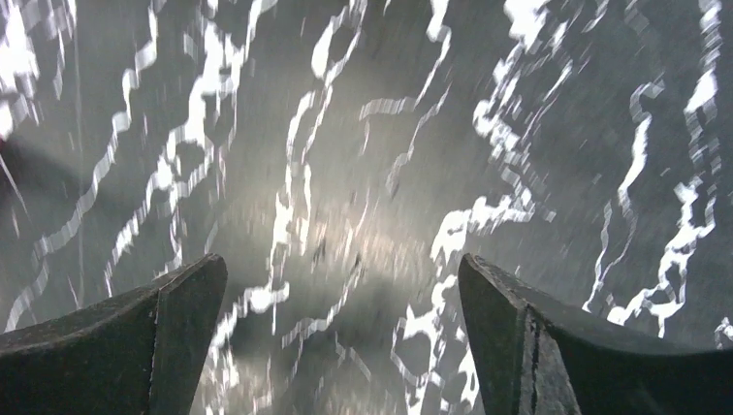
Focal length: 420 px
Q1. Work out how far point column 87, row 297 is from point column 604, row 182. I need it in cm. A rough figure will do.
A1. 29

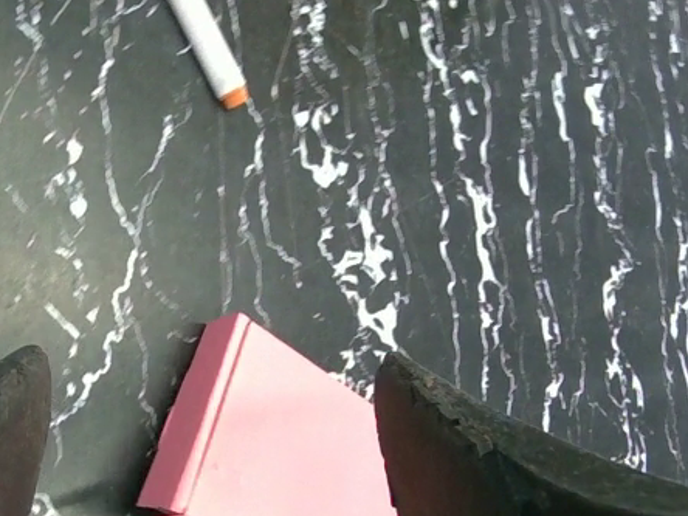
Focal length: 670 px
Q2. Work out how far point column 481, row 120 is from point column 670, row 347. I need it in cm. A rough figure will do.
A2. 28

